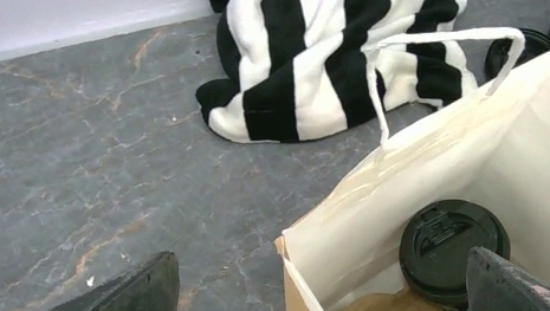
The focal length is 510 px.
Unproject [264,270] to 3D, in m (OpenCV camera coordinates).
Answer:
(-0.010, 0.117, 0.515)

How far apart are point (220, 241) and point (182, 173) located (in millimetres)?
94

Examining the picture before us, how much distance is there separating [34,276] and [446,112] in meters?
0.433

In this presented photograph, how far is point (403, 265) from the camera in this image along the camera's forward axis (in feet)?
1.335

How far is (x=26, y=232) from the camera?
547mm

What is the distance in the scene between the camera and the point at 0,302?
20.04 inches

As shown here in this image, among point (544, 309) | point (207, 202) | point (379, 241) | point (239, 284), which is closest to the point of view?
point (544, 309)

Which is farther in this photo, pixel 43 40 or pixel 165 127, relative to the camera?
pixel 43 40

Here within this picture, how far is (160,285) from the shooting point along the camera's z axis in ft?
0.431

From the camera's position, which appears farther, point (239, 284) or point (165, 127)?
point (165, 127)

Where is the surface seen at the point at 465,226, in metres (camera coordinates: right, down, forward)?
(0.154, 0.057, 0.398)

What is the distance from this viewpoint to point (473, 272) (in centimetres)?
13.4

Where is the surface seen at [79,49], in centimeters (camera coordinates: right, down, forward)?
(-24.2, -13.2, 68.0)

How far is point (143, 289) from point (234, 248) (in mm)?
414

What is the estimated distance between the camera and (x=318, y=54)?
0.574 m

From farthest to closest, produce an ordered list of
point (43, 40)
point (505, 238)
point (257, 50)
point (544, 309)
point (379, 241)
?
point (43, 40) → point (257, 50) → point (379, 241) → point (505, 238) → point (544, 309)

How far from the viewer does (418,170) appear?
0.337 m

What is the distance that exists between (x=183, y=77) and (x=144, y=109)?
0.208ft

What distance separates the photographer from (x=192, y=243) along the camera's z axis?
0.534m

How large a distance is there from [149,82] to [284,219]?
247 mm

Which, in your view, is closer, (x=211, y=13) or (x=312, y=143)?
(x=312, y=143)

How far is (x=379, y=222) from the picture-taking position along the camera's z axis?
0.374 meters

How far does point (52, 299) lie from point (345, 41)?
1.343 ft
